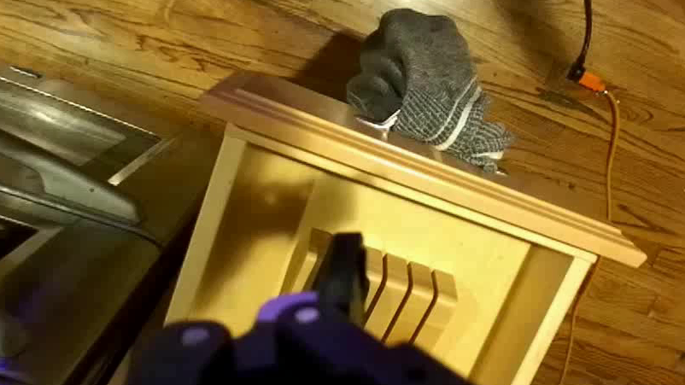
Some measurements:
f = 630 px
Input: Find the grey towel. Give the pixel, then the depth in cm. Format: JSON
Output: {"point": [429, 83], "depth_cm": 49.2}
